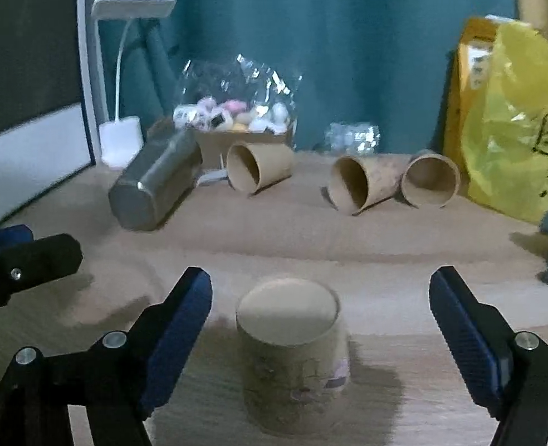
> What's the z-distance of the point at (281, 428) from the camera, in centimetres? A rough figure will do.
Approximately 18 cm.
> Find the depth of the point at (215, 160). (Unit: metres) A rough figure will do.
0.55 m.
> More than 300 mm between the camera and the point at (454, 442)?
Nope.
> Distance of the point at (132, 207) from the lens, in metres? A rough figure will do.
Somewhere near 0.38 m.
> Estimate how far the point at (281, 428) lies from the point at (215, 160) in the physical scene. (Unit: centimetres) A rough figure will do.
They're about 44 cm apart.
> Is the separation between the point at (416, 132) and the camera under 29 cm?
Nope.
